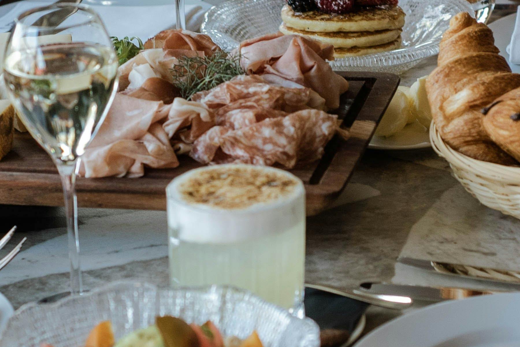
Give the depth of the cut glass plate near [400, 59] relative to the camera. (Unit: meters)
Close to 1.220 m.

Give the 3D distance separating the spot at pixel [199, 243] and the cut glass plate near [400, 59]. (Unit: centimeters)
Best guess: 33.7 cm.

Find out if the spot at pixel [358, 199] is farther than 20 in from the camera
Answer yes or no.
Yes

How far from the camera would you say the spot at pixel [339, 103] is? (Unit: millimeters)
Close to 1135 mm.

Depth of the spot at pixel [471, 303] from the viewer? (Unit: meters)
I'd estimate 0.954 m.

